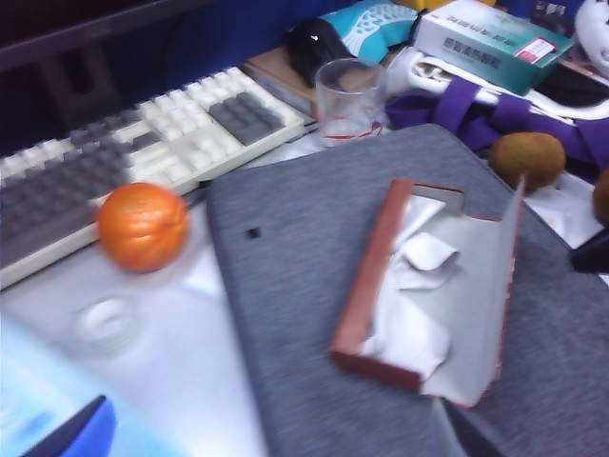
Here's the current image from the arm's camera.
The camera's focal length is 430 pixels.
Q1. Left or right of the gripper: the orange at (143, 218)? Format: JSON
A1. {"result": "left"}

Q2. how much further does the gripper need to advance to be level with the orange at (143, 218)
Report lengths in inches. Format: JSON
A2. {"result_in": 10}

